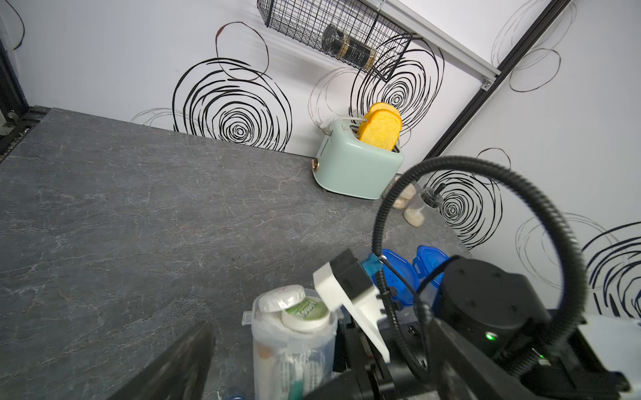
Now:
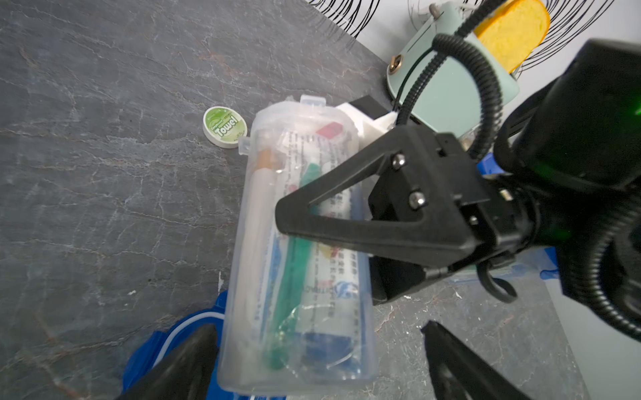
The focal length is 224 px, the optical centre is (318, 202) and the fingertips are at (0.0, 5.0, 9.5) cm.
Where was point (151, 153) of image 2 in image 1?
[154, 324]
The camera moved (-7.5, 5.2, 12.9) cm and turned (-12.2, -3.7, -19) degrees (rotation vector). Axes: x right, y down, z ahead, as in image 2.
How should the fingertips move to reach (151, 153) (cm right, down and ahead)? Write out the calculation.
Match in image 1: (154, 324)
Lens distortion: small, but non-square pixels can throw off triangulation
Estimated depth ≈ 20.5 cm
Right of the camera ≈ -15.3 cm
Down from the camera ≈ -4.2 cm
From the fingertips = (right, down, depth) - fingertips = (-15.3, -4.2, 20.5) - (0.0, 5.0, 9.5) = (-15.3, -9.2, 11.0) cm
If I closed now, would that point be between the fingertips? no
